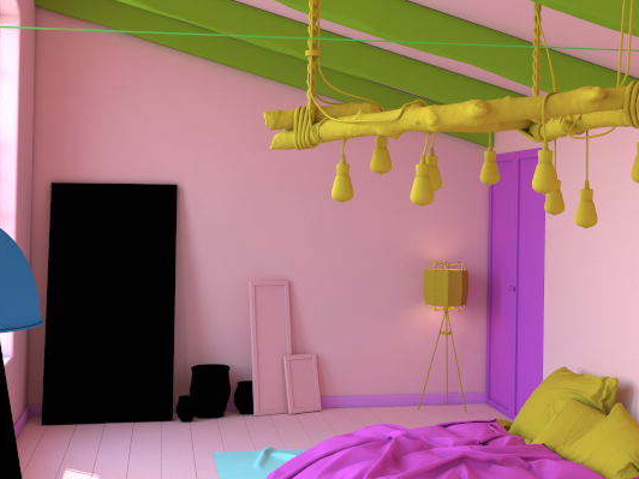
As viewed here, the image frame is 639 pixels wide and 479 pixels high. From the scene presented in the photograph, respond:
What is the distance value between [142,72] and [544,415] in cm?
519

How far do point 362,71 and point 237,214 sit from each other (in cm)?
239

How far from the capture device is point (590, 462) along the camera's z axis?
22.4 feet

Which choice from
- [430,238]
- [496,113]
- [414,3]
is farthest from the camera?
[430,238]

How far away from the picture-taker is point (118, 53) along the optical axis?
10378 mm

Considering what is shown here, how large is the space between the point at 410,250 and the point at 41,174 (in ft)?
11.9

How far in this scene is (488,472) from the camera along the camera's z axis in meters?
6.57

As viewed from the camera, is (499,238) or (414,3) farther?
(499,238)

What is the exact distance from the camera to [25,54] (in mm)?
9609

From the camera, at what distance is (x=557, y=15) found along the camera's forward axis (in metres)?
6.29

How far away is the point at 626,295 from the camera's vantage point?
25.0 ft

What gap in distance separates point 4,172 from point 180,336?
238cm

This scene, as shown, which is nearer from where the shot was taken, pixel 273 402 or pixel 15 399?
pixel 15 399

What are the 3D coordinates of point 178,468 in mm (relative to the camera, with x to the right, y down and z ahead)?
(-1058, 1737, 8325)

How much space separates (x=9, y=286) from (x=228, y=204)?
7.86 m

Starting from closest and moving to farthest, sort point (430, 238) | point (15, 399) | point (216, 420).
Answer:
point (15, 399)
point (216, 420)
point (430, 238)

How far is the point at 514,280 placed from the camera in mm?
10102

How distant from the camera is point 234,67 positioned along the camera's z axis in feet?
34.4

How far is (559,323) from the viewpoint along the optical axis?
895 centimetres

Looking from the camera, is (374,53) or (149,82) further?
(149,82)

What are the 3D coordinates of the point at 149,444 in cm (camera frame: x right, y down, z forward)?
(-140, 171, 916)

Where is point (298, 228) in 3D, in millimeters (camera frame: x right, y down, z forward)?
(-203, -110, 10678)

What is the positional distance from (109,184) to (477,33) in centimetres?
454
